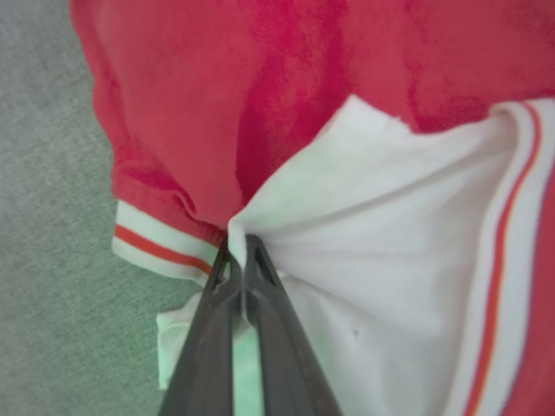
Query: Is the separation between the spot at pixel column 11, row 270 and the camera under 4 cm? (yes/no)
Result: no
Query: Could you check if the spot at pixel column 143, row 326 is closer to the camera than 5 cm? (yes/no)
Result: no
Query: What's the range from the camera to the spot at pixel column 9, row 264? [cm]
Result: 8.9 cm
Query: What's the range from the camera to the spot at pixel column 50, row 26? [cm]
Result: 8.3 cm
